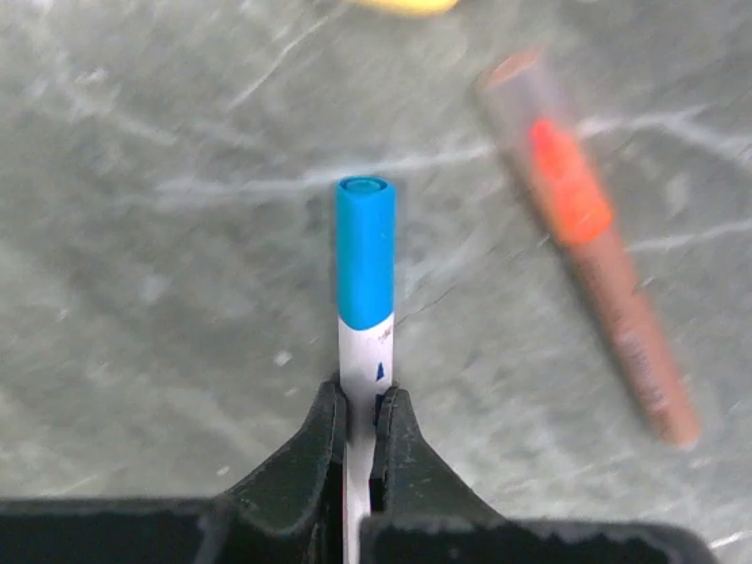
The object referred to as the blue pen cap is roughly 32 millimetres long.
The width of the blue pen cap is 12 millimetres.
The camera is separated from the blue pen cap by 111 millimetres.
